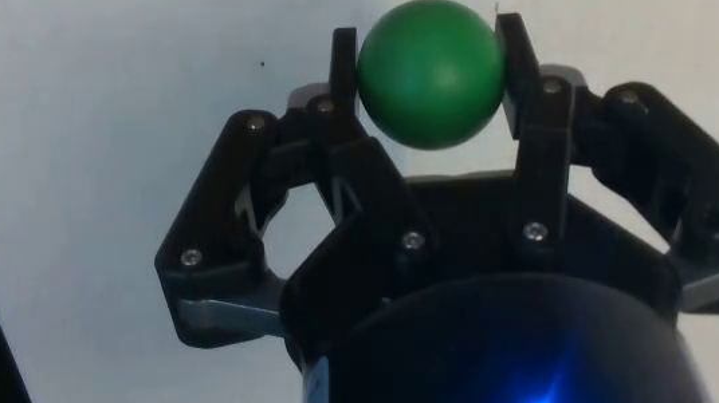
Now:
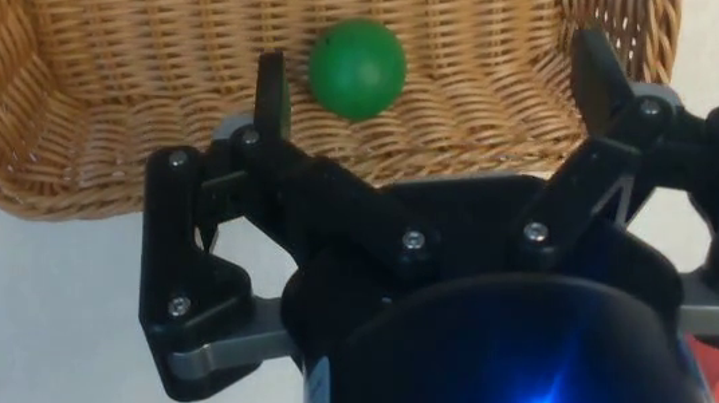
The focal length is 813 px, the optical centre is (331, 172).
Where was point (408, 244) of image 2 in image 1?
moved
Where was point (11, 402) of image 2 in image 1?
[46, 124]
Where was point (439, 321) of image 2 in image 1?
on the gripper
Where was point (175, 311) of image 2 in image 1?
moved
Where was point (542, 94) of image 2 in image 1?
out of view
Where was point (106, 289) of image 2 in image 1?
out of view
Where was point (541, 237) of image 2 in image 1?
moved
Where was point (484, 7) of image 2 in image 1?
out of view
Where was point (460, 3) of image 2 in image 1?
out of view
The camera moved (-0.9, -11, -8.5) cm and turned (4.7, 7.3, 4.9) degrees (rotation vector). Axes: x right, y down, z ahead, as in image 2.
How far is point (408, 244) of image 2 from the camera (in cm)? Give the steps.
Match in image 1: it moved, so can't triangulate
Depth by eye ≈ 13.4 cm
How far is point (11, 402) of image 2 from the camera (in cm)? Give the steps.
Match in image 1: (46, 124)
Lens distortion: small
Corrected for the turn = (46, 124) rotated by (-4.7, -7.3, -4.9) degrees = (-77, 220)
Shift in y = 220 − 402 = -182 px
Pixels from centre = 220 − 172 = 48 px
Depth = (focal length × move down − pixels from centre × move ahead) ÷ shift = (813 × (-11) − 48 × (-8.5)) ÷ (-182) = (-8943 − (-408)) ÷ (-182) = -8535 ÷ (-182) = 46.9 cm
